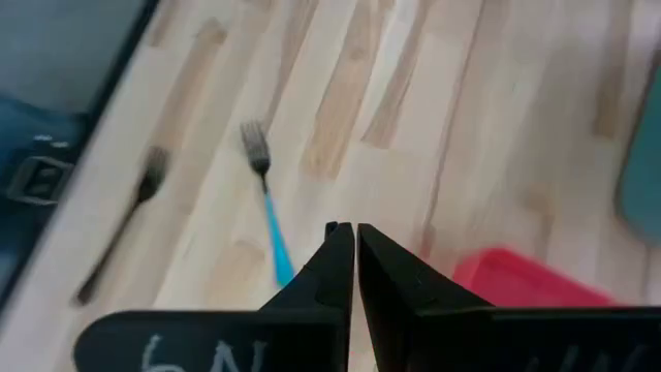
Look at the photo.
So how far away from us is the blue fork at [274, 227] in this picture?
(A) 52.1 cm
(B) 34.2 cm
B
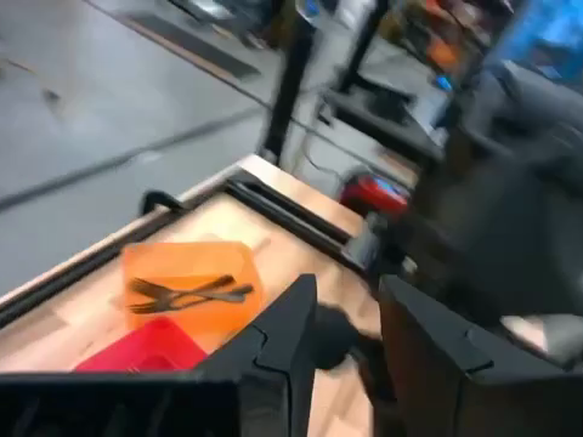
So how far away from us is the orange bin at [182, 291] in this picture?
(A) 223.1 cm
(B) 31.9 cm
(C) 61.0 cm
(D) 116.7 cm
C
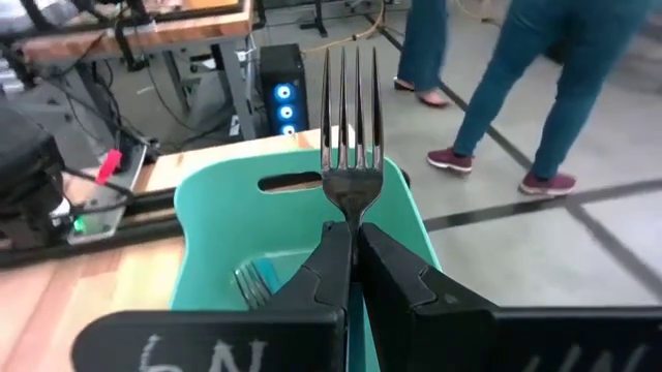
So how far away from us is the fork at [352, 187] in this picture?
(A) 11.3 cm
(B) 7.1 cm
A
